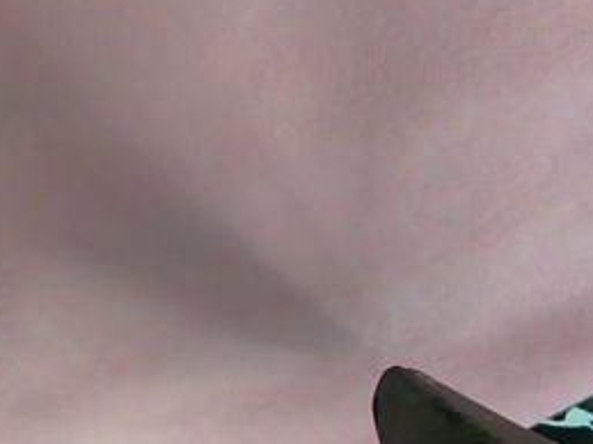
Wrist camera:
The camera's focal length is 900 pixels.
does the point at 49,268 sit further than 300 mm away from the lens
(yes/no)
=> No
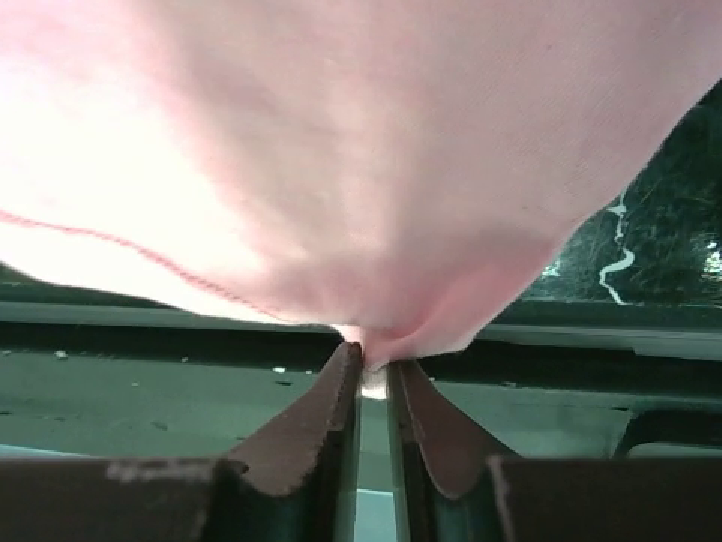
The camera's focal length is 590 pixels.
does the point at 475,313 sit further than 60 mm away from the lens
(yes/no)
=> Yes
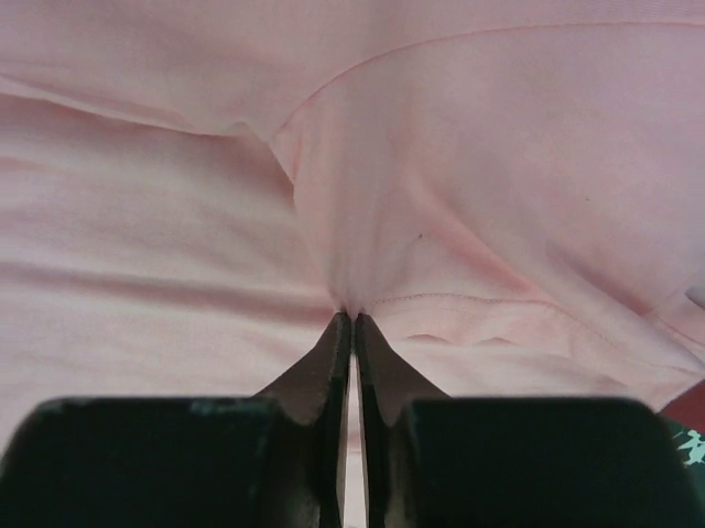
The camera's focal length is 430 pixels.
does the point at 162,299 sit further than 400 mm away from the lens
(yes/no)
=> No
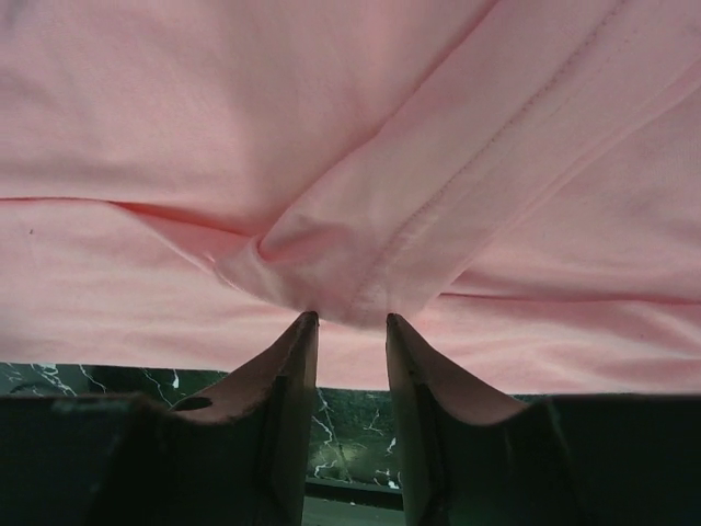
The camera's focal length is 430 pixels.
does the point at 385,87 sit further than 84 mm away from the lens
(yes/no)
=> Yes
